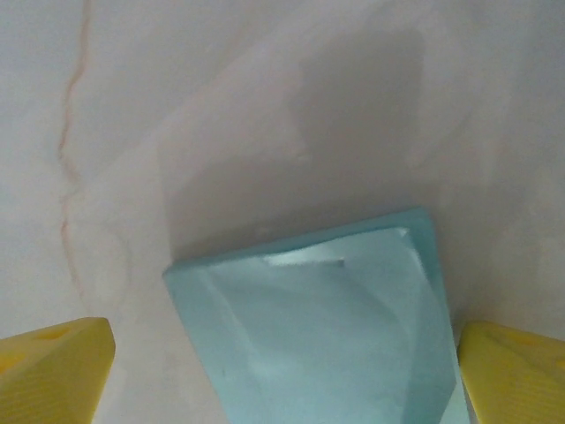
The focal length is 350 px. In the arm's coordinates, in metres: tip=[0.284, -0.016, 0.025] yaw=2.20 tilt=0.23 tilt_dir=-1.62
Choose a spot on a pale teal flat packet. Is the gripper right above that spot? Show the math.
Pale teal flat packet: pixel (318, 336)
Going straight down, the gripper lands at: (287, 329)
Error right in the image ≈ 0.008 m
Error up in the image ≈ -0.001 m
Image right, in the arm's axes = (cos(yaw), sin(yaw)) = (cos(2.20), sin(2.20)) = (-0.589, 0.808)
Image up, in the arm's axes = (-sin(yaw), cos(yaw)) = (-0.808, -0.589)
Move = error right · image right + error up · image up = 0.008 · (-0.589, 0.808) + (-0.001) · (-0.808, -0.589) = (-0.004, 0.007) m
Goal = tip + move = (0.284, -0.016) + (-0.004, 0.007) = (0.280, -0.009) m
Length of the move = √((-0.004)² + 0.007²) = 0.008 m
Lined up (within 0.02 m)? 0.008 < 0.02, so yes
